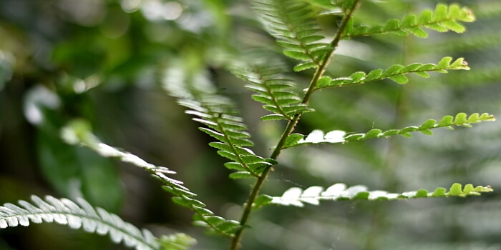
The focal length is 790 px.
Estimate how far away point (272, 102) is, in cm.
29.2
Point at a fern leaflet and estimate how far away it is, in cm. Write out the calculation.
Pixel: (364, 193)
Edge pixels: (261, 204), (491, 189)
Apparent size = sqrt((491 - 261)^2 + (204 - 189)^2) = 230 px
Physical size ≈ 9.0 cm
Distance from the camera = focal length * physical size / apparent size = 790 * 9.0 / 230 = 30.9 cm
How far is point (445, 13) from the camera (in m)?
0.28
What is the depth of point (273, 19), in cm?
29.8
